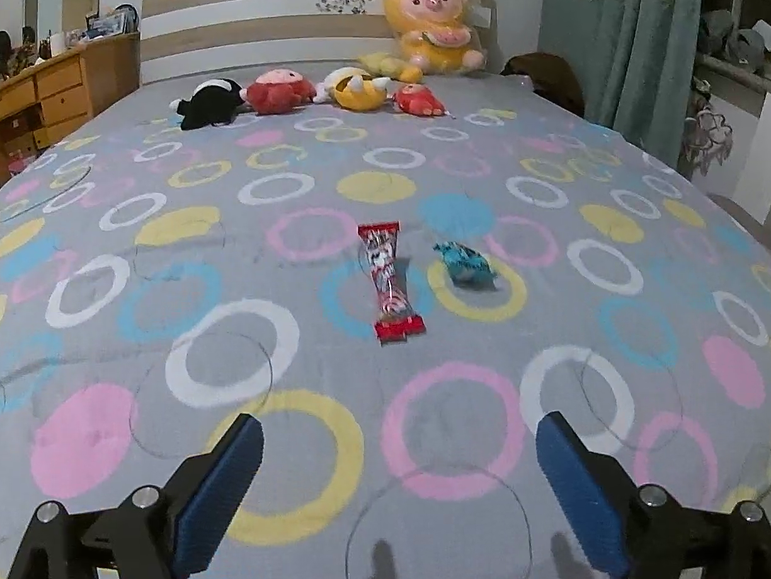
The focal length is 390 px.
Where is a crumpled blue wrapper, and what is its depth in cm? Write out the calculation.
Location: (464, 265)
Endpoints: (450, 241), (482, 290)
Apparent size = sqrt((482 - 450)^2 + (290 - 241)^2) = 59 px
Actual size ≈ 5.6 cm
Depth = focal length * actual size / apparent size = 390 * 5.6 / 59 = 37.0 cm
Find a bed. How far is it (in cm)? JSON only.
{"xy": [88, 330], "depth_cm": 27.4}
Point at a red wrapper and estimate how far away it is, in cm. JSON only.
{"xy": [392, 282], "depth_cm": 31.3}
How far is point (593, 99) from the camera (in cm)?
130.0
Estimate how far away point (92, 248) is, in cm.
36.9
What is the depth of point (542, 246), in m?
0.434
